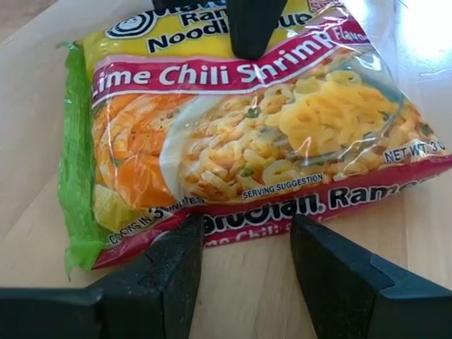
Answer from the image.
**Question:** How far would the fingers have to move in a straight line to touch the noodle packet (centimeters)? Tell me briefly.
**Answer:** Right now, the noodle packet is 3.2 cm from the gripper tips.

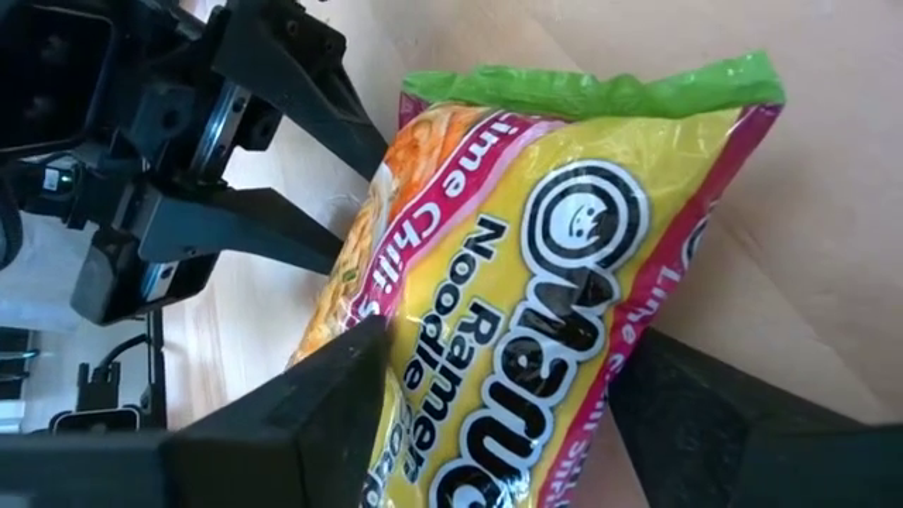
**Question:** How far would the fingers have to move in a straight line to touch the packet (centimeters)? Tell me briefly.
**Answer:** Right now, the packet is 4.4 cm from the gripper tips.

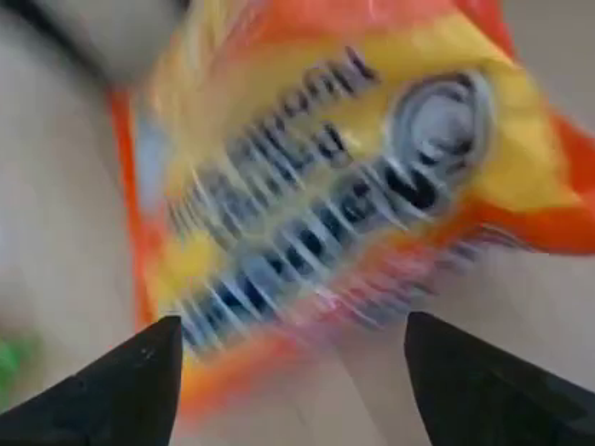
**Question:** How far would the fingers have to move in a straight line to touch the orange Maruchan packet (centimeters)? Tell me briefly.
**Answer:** Right now, the orange Maruchan packet is 2.0 cm from the gripper tips.

